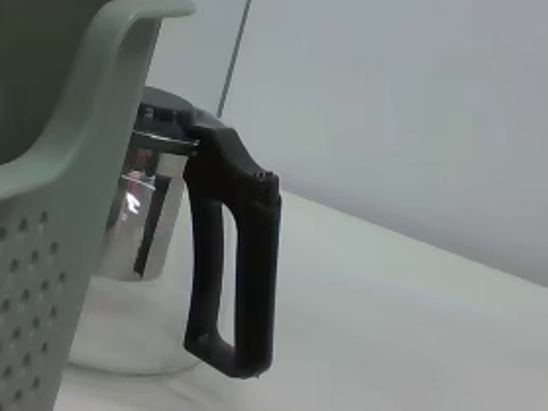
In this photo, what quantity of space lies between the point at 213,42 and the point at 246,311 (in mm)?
469

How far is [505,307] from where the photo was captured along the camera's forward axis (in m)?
0.817

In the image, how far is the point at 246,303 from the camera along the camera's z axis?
20.66 inches

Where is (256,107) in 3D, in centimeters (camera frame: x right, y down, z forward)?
(-1.4, -8.0, 96.8)

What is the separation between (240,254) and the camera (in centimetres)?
52.3

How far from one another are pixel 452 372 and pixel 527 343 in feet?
0.338

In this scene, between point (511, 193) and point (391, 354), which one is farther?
point (511, 193)

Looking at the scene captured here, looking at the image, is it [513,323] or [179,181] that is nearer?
[179,181]

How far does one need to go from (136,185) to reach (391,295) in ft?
0.945

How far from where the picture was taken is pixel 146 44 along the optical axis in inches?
11.73

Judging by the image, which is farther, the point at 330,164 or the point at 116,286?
the point at 330,164

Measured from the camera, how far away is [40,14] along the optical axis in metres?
0.354

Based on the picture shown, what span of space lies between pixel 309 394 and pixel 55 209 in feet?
1.070

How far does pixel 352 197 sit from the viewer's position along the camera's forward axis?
954 mm

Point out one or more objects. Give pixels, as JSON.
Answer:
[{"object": "carafe", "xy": [183, 264]}]

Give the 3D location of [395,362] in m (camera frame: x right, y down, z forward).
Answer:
(0.066, 0.085, 0.665)

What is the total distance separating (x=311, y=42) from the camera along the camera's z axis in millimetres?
941

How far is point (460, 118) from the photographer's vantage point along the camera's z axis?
913mm
